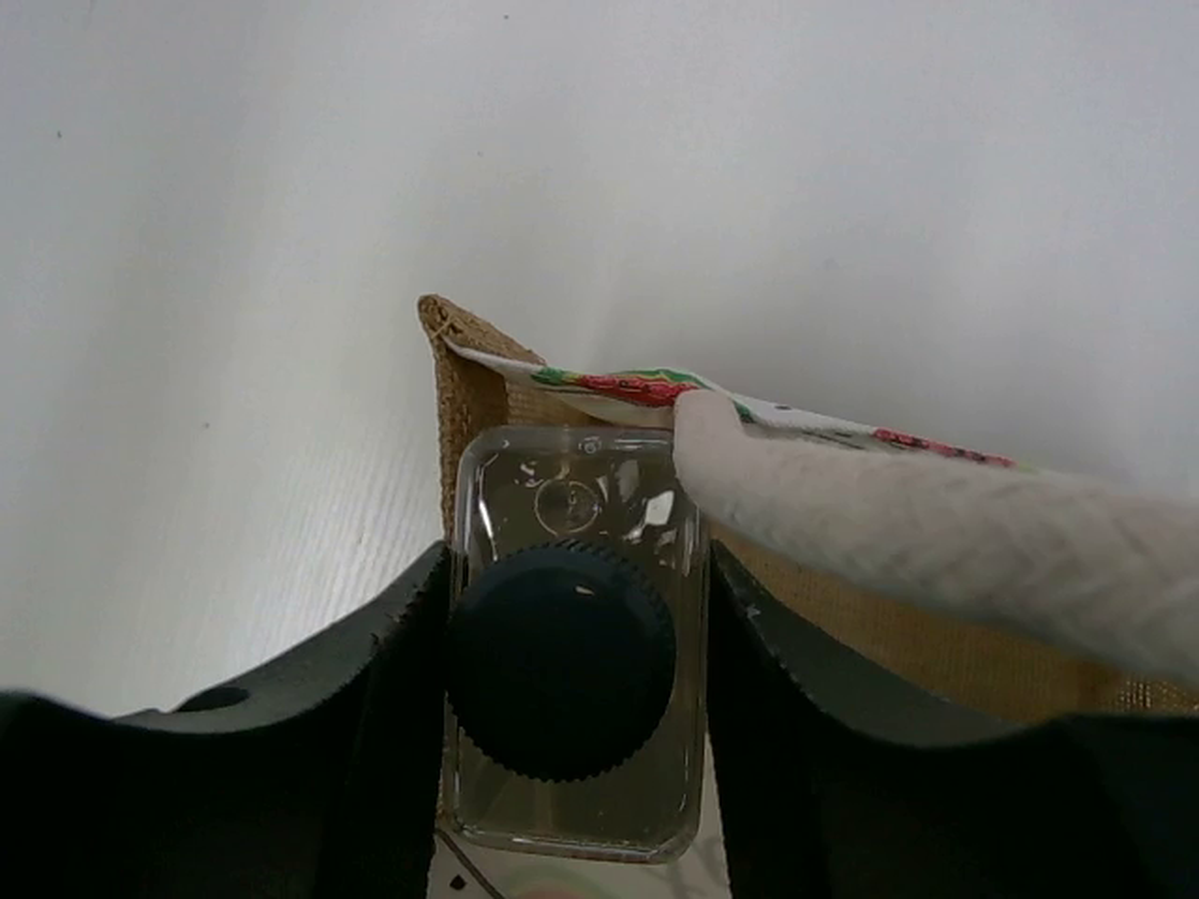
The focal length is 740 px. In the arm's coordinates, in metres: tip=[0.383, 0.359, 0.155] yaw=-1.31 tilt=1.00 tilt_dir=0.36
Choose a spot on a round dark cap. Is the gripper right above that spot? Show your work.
Round dark cap: pixel (559, 641)
Where the gripper would land: (581, 555)
Gap right in the image ≈ 0.004 m
Gap up in the image ≈ -0.012 m
Image right, in the arm's axes = (cos(yaw), sin(yaw)) = (cos(-1.31), sin(-1.31)) = (0.258, -0.966)
Image up, in the arm's axes = (-sin(yaw), cos(yaw)) = (0.966, 0.258)
Move = gap right × image right + gap up × image up = 0.004 × (0.258, -0.966) + (-0.012) × (0.966, 0.258) = (-0.011, -0.007) m
Target = tip + move = (0.383, 0.359) + (-0.011, -0.007) = (0.372, 0.352) m
Length of the move = √((-0.011)² + (-0.007)²) = 0.013 m
Lined up (within 0.02 m)? 0.013 < 0.02, so yes
